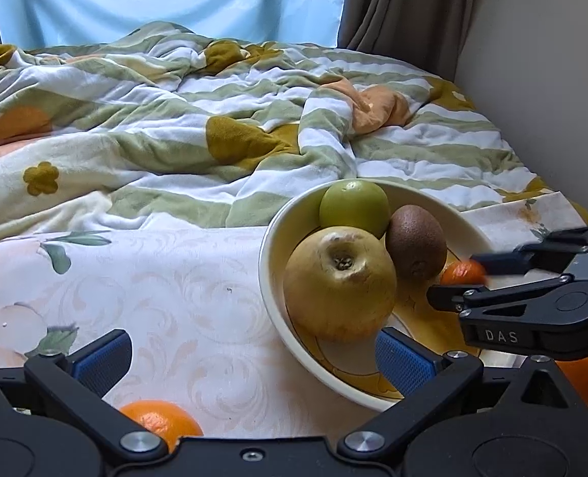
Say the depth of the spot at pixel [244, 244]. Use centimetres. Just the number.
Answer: 29.7
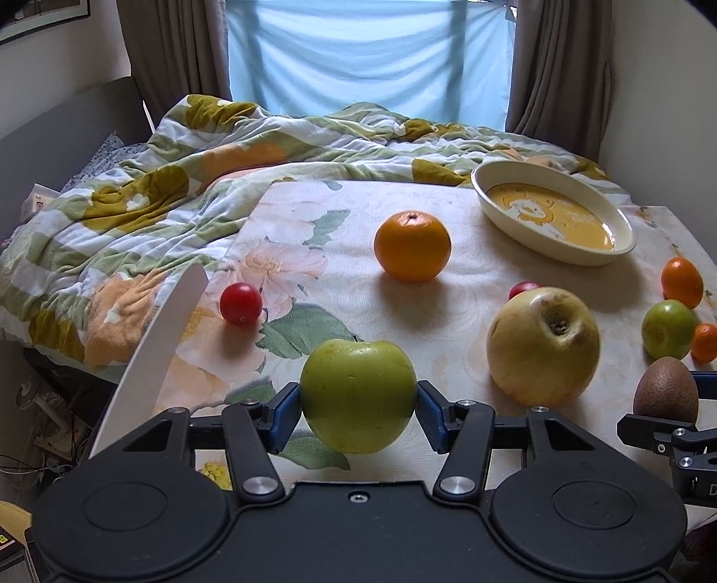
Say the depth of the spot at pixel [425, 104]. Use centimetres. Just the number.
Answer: 130.2
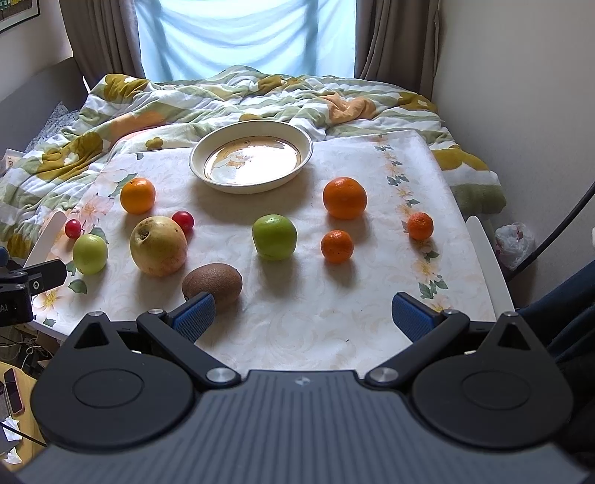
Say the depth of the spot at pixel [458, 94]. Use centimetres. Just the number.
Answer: 99.8
